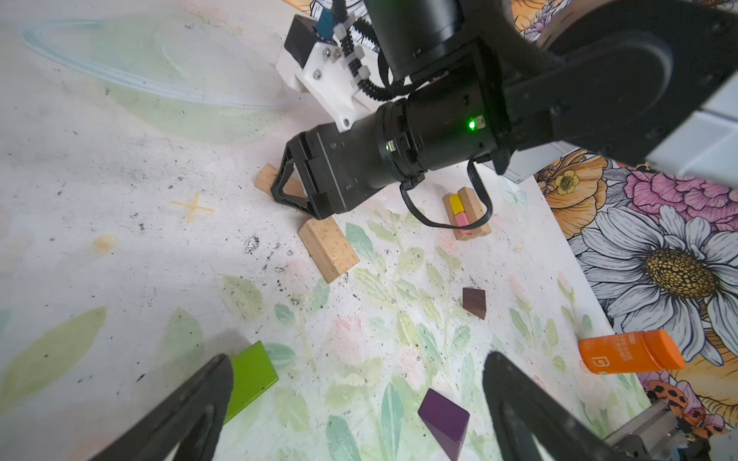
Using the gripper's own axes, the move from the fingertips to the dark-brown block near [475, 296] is 16.2 centimeters right, 15.9 centimeters down and 21.3 centimeters forward.
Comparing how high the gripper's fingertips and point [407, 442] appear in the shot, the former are higher.
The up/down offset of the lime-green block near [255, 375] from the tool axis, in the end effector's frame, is 8.1 centimeters down.
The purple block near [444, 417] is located 21.5 centimeters from the end effector's fingertips.
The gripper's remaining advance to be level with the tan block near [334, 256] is 15.0 centimeters.
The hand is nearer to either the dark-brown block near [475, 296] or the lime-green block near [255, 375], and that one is the lime-green block.
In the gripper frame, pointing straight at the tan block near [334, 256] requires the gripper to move down.
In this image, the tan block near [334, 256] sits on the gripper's left.
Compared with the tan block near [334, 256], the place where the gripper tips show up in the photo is lower.
